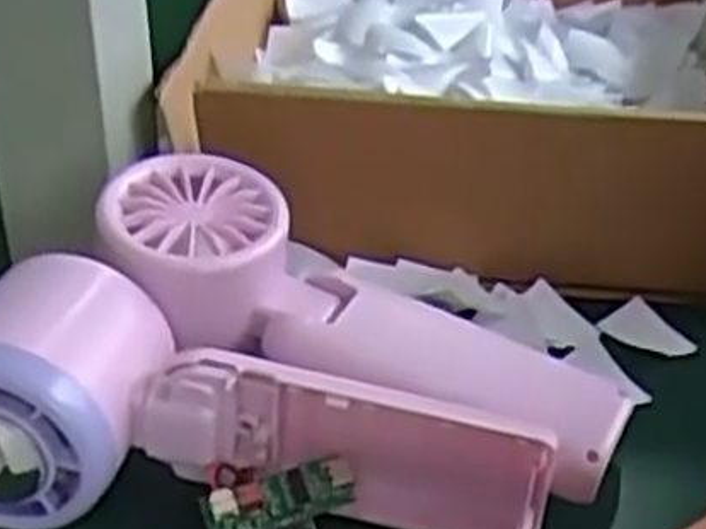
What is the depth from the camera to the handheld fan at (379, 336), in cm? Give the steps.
Edge pixels: (101, 190), (597, 492)
True span across the view ≈ 17.2 cm
Span in the image = √((597 - 101)² + (492 - 190)²) = 581 px
Focal length ≈ 1230 px
Depth = focal length × true span / span in the image = 1230 × 17.2 / 581 = 36.4 cm
